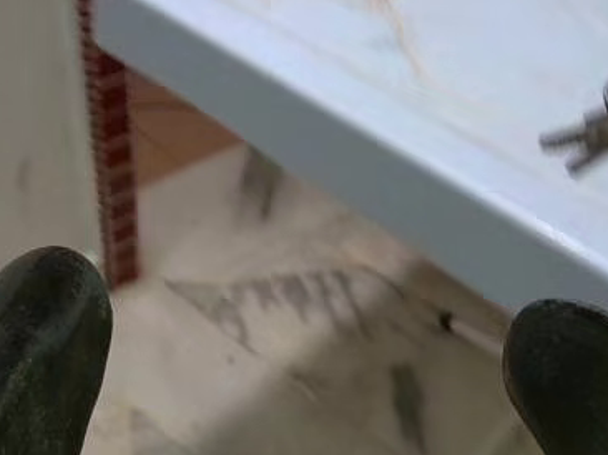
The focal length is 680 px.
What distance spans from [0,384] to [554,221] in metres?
0.215

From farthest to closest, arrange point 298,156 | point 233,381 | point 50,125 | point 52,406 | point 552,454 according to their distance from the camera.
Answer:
point 233,381
point 50,125
point 298,156
point 552,454
point 52,406

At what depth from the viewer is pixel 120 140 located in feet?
3.073

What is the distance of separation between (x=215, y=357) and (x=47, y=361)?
3.206 feet

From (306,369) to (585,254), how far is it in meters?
0.831

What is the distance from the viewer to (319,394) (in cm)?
100.1

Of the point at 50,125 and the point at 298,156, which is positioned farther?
the point at 50,125

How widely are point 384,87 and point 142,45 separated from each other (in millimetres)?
129

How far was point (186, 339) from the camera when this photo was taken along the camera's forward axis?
3.421 ft

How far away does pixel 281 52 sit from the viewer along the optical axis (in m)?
0.308

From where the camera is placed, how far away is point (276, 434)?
3.100ft

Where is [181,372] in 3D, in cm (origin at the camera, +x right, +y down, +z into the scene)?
(-18.4, 21.8, 99.8)

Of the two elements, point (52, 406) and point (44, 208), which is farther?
point (44, 208)

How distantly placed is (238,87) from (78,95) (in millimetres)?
640

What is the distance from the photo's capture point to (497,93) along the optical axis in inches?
11.99

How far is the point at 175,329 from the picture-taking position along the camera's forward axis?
105.3 centimetres

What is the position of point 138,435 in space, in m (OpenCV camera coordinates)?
(-0.231, 0.291, 0.919)

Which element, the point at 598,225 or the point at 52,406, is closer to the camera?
the point at 52,406

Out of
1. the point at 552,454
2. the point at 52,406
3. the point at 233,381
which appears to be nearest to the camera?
the point at 52,406

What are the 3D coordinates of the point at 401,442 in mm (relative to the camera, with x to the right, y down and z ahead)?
(139, 308, 957)

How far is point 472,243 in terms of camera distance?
0.258 m

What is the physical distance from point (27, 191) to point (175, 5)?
0.650 meters

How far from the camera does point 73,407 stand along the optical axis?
84 mm
